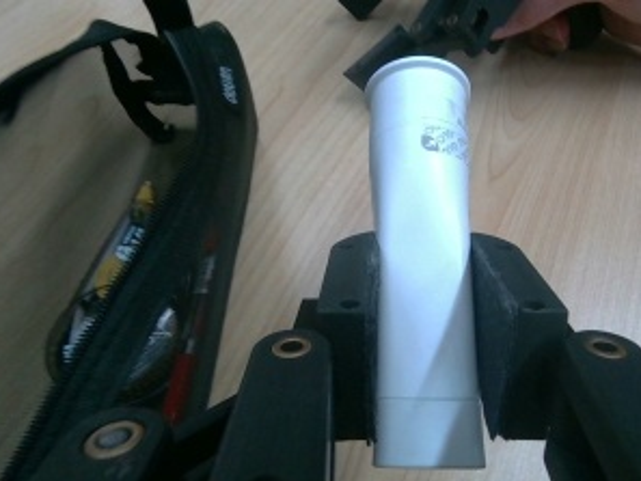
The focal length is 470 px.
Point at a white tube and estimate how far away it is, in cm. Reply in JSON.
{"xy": [421, 249], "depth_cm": 9.7}
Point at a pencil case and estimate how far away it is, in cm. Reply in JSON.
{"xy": [83, 249], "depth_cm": 20.7}
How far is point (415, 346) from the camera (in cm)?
9.0
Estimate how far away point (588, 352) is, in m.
0.070
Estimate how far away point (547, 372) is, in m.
0.077
